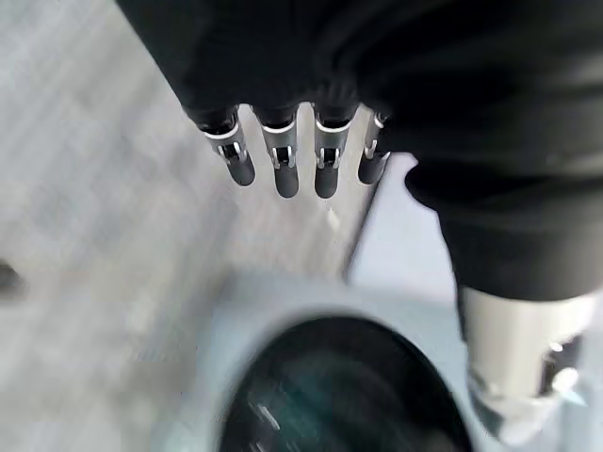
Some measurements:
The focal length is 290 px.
> Please report the distance between the lens and point (x=487, y=49). Reply in plain English.
Estimated at 60 millimeters.
> Does the camera see point (x=21, y=283) at a greater distance than point (x=555, y=379)? True or false?
true
> Quick check: how far is point (x=21, y=283) from point (x=220, y=227)? Reply in plain English.
The distance is about 374 millimeters.
